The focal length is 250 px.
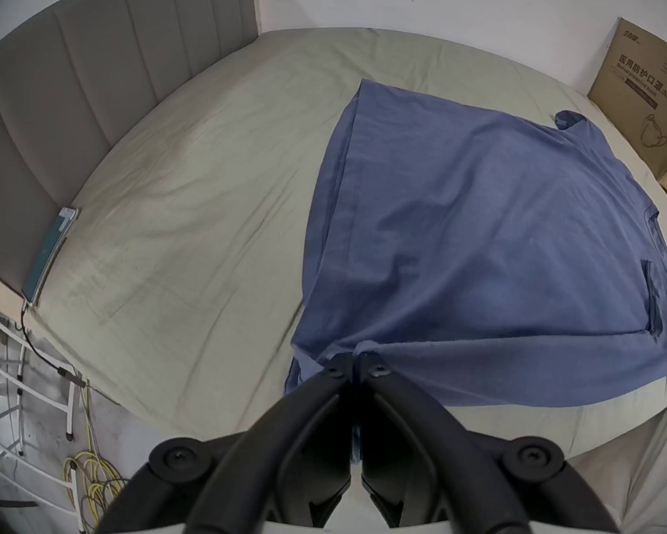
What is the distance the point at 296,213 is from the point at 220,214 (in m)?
0.078

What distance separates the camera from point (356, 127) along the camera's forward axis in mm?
286

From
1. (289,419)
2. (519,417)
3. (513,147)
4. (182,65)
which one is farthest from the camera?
(182,65)

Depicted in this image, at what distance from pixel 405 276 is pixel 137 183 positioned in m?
0.357

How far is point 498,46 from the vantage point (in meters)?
0.589

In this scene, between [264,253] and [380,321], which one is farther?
[264,253]

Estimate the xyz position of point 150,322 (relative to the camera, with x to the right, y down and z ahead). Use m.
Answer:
(-0.158, 0.050, 0.181)

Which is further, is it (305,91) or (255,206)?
(305,91)

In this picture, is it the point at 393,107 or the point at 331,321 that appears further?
the point at 393,107

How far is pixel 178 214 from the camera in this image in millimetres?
236

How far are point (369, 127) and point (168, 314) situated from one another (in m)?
0.301

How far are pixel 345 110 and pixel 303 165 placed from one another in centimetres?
13.3

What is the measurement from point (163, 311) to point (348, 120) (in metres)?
0.307

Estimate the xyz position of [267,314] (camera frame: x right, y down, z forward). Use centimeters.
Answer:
(-4.9, 3.5, 18.4)

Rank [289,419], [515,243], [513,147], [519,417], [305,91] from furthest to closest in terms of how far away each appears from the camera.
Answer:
[305,91] > [513,147] > [515,243] > [519,417] > [289,419]

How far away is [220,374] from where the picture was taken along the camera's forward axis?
0.163 m

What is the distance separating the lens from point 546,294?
0.172m

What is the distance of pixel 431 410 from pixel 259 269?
16.9 cm

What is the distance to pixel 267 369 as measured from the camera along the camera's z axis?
0.165m

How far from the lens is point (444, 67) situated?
0.438m

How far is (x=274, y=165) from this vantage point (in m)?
0.264

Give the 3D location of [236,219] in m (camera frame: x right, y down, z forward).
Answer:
(-0.093, -0.044, 0.229)

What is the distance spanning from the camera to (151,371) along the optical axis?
162mm
